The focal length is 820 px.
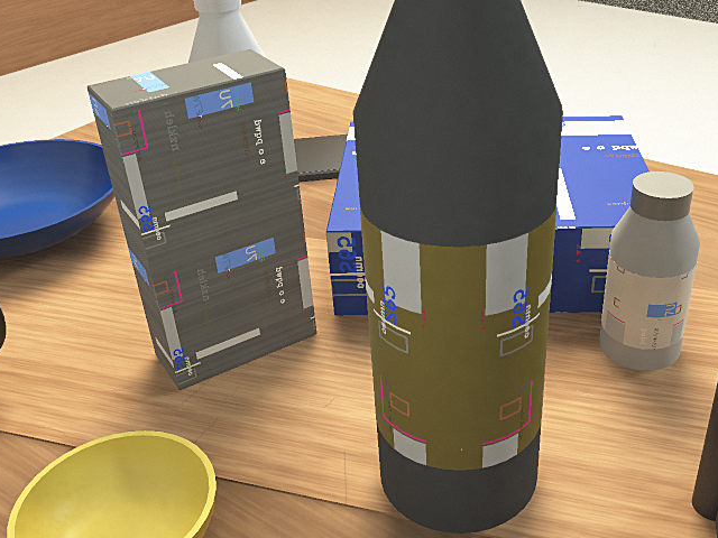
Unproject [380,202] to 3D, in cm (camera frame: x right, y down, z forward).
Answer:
(0.8, -2.4, 29.2)

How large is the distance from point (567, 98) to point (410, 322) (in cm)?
264.2

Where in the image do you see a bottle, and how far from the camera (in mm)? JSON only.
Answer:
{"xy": [650, 274], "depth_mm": 416}

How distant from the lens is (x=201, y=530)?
1.151ft

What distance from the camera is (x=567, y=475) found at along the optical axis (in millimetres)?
389

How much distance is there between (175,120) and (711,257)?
0.36 meters

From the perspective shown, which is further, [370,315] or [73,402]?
[73,402]

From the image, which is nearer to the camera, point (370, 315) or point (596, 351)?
point (370, 315)

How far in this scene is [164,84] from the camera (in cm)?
39.8

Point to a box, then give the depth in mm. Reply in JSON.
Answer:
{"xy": [210, 209], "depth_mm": 422}

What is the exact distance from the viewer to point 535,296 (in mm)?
310

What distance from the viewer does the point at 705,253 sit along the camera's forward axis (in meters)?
0.55

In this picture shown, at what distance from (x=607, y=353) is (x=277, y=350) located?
0.624 feet

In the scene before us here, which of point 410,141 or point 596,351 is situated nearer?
point 410,141

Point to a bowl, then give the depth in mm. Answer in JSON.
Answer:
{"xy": [17, 197], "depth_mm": 669}

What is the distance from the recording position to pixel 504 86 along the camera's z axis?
0.27m

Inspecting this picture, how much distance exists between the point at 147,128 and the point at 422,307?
0.546 feet

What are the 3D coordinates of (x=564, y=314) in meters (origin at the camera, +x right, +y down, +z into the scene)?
(0.126, 0.028, 0.498)

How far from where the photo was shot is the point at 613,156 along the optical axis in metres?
0.54

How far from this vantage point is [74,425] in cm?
44.6
